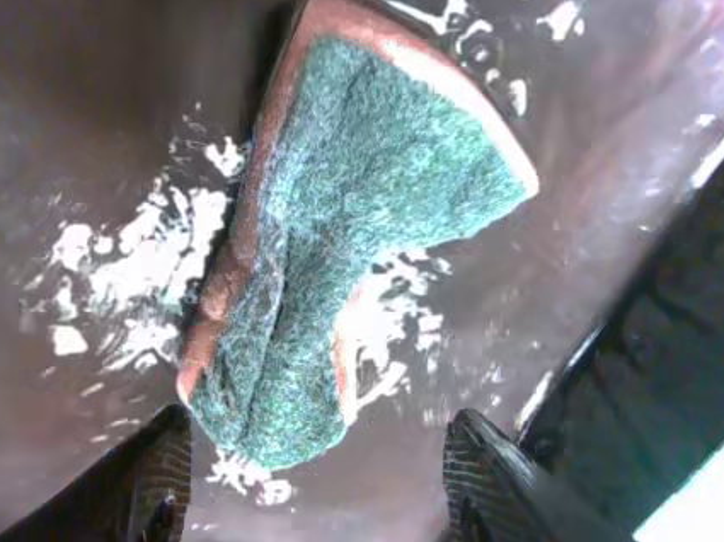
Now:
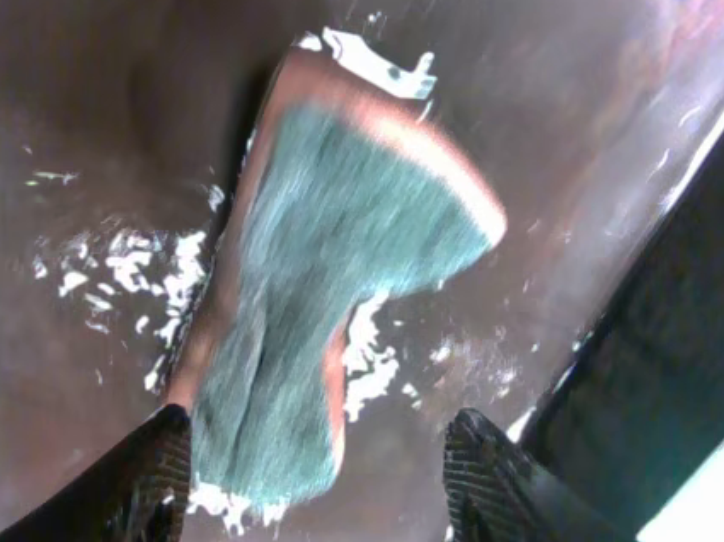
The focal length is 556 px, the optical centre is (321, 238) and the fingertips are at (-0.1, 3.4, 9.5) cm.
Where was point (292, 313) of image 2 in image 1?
[314, 262]
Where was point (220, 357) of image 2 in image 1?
[237, 311]
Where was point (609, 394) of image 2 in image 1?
[635, 358]
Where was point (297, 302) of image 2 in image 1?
[319, 251]
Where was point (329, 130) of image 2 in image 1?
[360, 66]
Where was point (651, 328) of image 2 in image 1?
[683, 293]
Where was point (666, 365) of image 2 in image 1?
[699, 329]
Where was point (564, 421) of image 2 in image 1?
[587, 384]
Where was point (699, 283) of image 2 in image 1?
out of view
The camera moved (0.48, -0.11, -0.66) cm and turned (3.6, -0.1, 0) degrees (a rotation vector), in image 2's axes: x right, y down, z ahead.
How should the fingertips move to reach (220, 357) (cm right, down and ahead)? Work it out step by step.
In image 1: (237, 311)
Lens distortion: small
Without the rotation = (237, 311) rotated by (-3.6, 0.1, 0) degrees = (237, 347)
Parallax in x = 237 − 220 = 17 px
Pixels from centre = 237 − 321 = -84 px
Depth = (focal length × move right − pixels from centre × move ahead) ÷ parallax = (556 × 0.48 − (-84) × (-0.66)) ÷ 17 = (266.88 − 55.44) ÷ 17 = 211.44 ÷ 17 = 12.4 cm
Right of the camera = (x − centre x) × depth ÷ focal length = (220 − 321) × 12.4 ÷ 556 = -2.3 cm
Down from the camera = (y − centre y) × depth ÷ focal length = (357 − 238) × 12.4 ÷ 556 = 2.7 cm
From the fingertips = (right, down, depth) − fingertips = (-2.3, 2.7, 12.4) − (-0.1, 3.4, 9.5) = (-2.2, -0.7, 2.9) cm
Would closing now pinch that exact spot? no
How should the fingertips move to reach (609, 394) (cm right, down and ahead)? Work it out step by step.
In image 1: (635, 358)
Lens distortion: small
Without the rotation = (635, 358) rotated by (-3.6, 0.1, 0) degrees = (641, 395)
Parallax in x = 641 − 609 = 32 px
Pixels from centre = 641 − 321 = 320 px
Depth = (focal length × move right − pixels from centre × move ahead) ÷ parallax = (556 × 0.48 − 320 × (-0.66)) ÷ 32 = (266.88 − (-211.2)) ÷ 32 = 478.08 ÷ 32 = 14.9 cm
Right of the camera = (x − centre x) × depth ÷ focal length = (609 − 321) × 14.9 ÷ 556 = 7.7 cm
Down from the camera = (y − centre y) × depth ÷ focal length = (394 − 238) × 14.9 ÷ 556 = 4.2 cm
From the fingertips = (right, down, depth) − fingertips = (7.7, 4.2, 14.9) − (-0.1, 3.4, 9.5) = (7.8, 0.8, 5.4) cm
Would closing now pinch that exact spot? no
